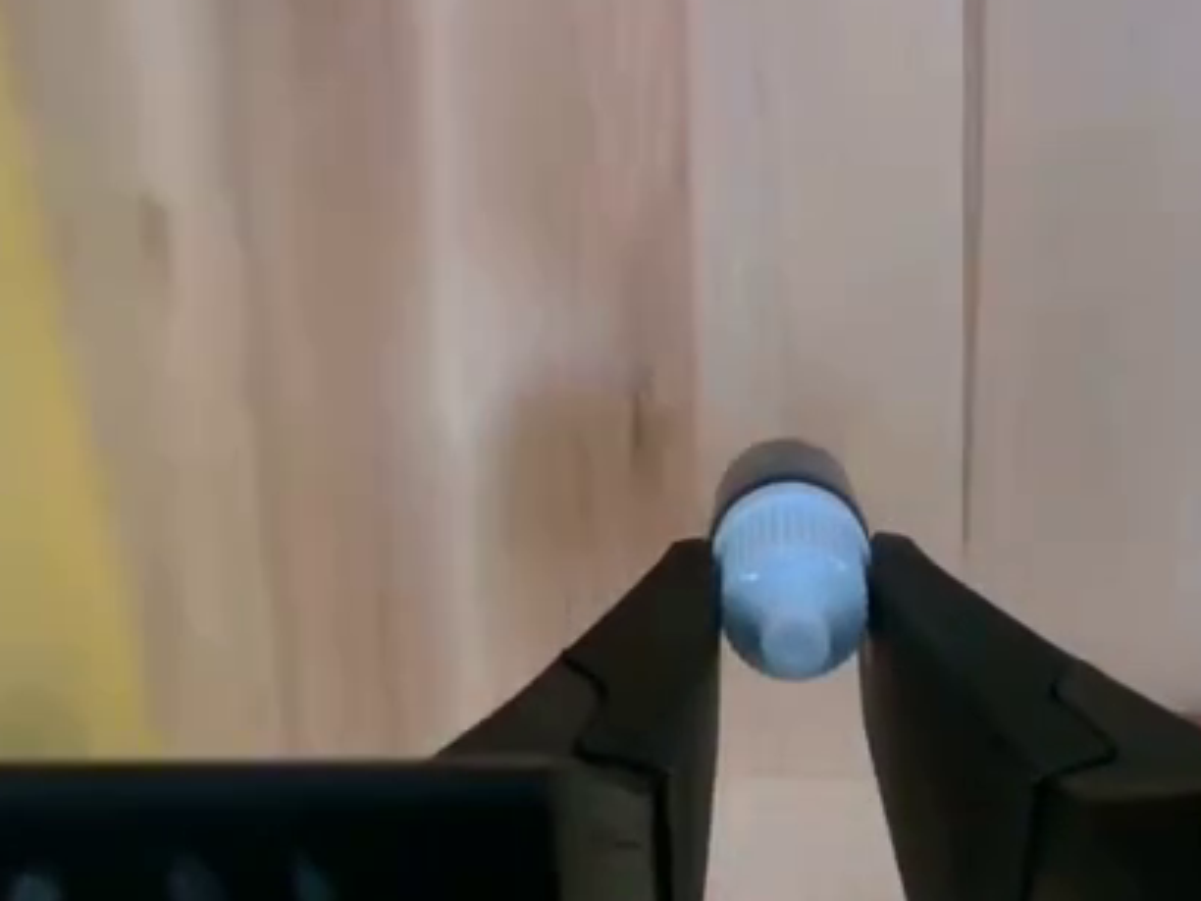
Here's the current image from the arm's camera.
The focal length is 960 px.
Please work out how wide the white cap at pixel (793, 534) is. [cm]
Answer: 1.4 cm
